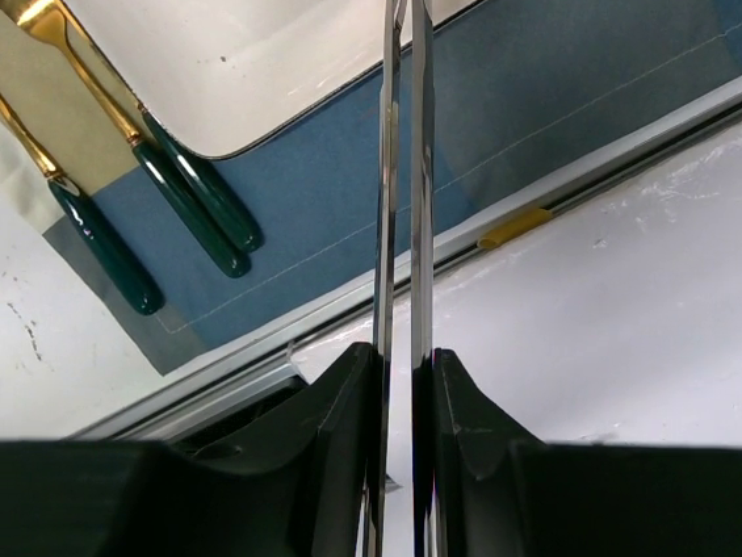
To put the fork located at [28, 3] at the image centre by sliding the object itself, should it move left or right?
right
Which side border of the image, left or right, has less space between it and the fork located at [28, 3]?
left
